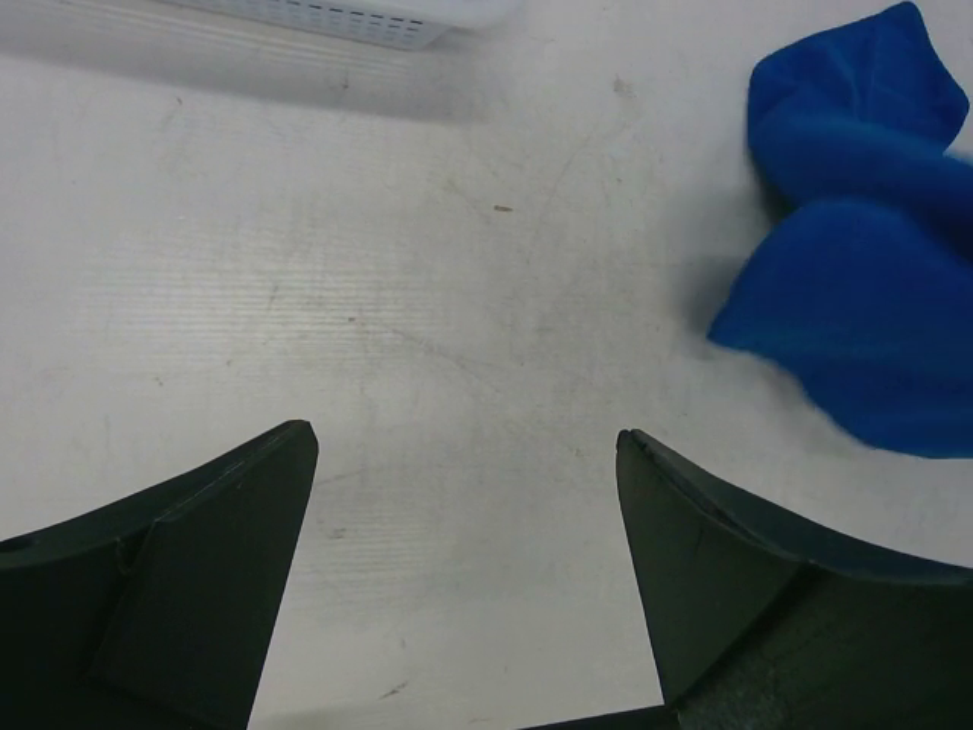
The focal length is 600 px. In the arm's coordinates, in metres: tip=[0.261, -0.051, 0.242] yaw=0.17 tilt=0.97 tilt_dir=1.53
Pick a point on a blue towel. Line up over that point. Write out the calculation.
Blue towel: pixel (853, 295)
Spot straight below the gripper: (372, 416)
Error right in the picture ≈ 0.249 m
Error up in the picture ≈ 0.071 m
Picture right, in the arm's axes = (cos(yaw), sin(yaw)) = (cos(0.17), sin(0.17)) = (0.986, 0.169)
Picture up, in the arm's axes = (-sin(yaw), cos(yaw)) = (-0.169, 0.986)
Move = error right × picture right + error up × picture up = 0.249 × (0.986, 0.169) + 0.071 × (-0.169, 0.986) = (0.234, 0.112) m
Goal = tip + move = (0.261, -0.051) + (0.234, 0.112) = (0.495, 0.061) m
Length of the move = √(0.234² + 0.112²) = 0.259 m
Lined up before moving (within 0.02 m)? 0.259 ≥ 0.02, so no
